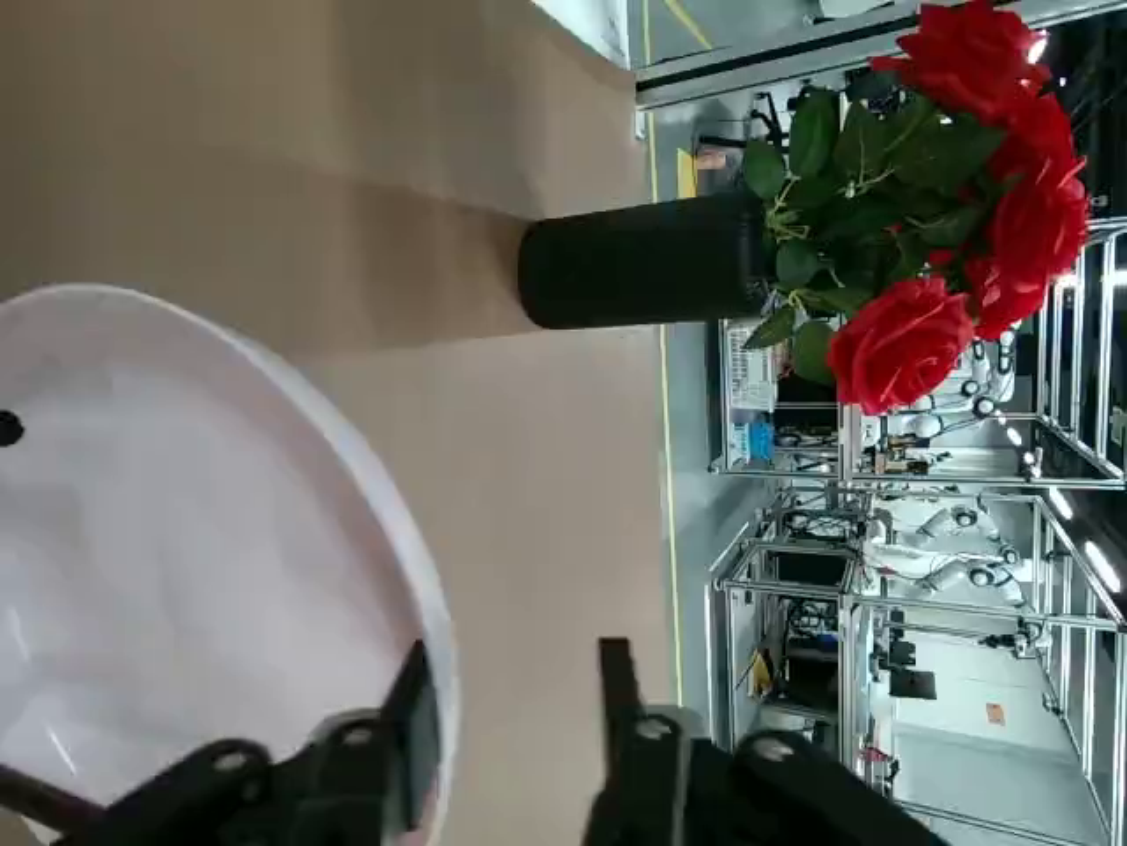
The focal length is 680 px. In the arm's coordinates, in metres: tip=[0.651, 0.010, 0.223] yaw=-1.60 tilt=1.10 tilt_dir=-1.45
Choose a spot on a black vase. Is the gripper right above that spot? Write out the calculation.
Black vase: pixel (682, 259)
Going straight down, the gripper lands at: (40, 580)
Offset right in the image ≈ 0.346 m
Offset up in the image ≈ 0.181 m
Image right, in the arm's axes = (cos(yaw), sin(yaw)) = (cos(-1.60), sin(-1.60)) = (-0.029, -1.000)
Image up, in the arm's axes = (-sin(yaw), cos(yaw)) = (1.000, -0.029)
Move = offset right × image right + offset up × image up = 0.346 × (-0.029, -1.000) + 0.181 × (1.000, -0.029) = (0.171, -0.351) m
New position = tip + move = (0.651, 0.010) + (0.171, -0.351) = (0.822, -0.341) m
Distance to move = √(0.171² + (-0.351)²) = 0.390 m
Lined up (within 0.02 m)? 0.390 ≥ 0.02, so no
